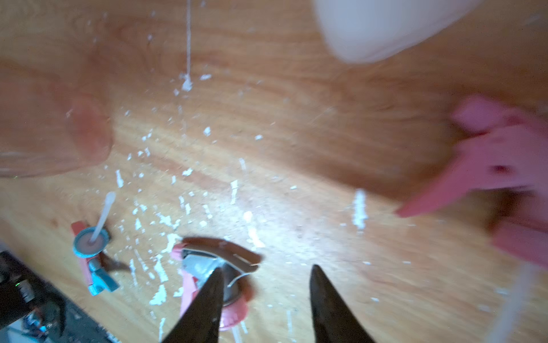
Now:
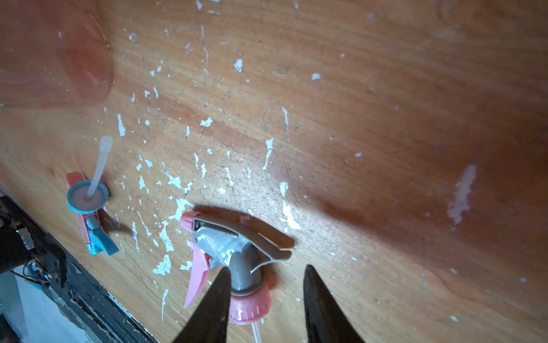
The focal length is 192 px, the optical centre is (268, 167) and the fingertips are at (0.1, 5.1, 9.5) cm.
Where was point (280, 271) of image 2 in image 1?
[253, 283]
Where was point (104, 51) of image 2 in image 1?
[105, 124]
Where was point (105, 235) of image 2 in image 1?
[106, 275]
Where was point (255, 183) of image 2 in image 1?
[227, 214]
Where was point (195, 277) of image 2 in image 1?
[185, 300]
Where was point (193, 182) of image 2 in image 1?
[181, 219]
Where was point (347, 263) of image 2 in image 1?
[300, 268]
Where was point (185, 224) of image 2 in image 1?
[175, 254]
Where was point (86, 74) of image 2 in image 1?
[90, 141]
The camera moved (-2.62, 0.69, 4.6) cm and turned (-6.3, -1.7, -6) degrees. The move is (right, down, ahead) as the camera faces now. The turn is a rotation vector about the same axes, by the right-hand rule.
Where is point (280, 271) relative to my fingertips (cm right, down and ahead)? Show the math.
Same point in image 1: (253, 283)
Lens distortion: small
Corrected for the turn = (253, 283) rotated by (6.3, 1.7, 6) degrees = (249, 254)
Disparity in x = 249 - 280 = -31 px
Pixels from centre = 249 - 268 = -19 px
Depth = (focal length * move right - pixels from centre * move ahead) / disparity = (192 * (-2.62) - (-19) * 4.6) / (-31) = (-503.04 - (-87.4)) / (-31) = -415.64 / (-31) = 13.4 cm
Right of the camera ≈ 0.8 cm
Down from the camera ≈ 6.8 cm
Offset = (right, down, depth) - fingertips = (0.8, 6.8, 13.4) - (0.1, 5.1, 9.5) = (0.7, 1.7, 3.9) cm
Between the fingers? no
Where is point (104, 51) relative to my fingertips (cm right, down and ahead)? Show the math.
Same point in image 1: (105, 124)
Lens distortion: small, but non-square pixels can throw off triangulation
Estimated depth ≈ 16.5 cm
Right of the camera ≈ -14.1 cm
Down from the camera ≈ -9.3 cm
Offset = (right, down, depth) - fingertips = (-14.1, -9.3, 16.5) - (0.1, 5.1, 9.5) = (-14.2, -14.4, 7.0) cm
Between the fingers? no
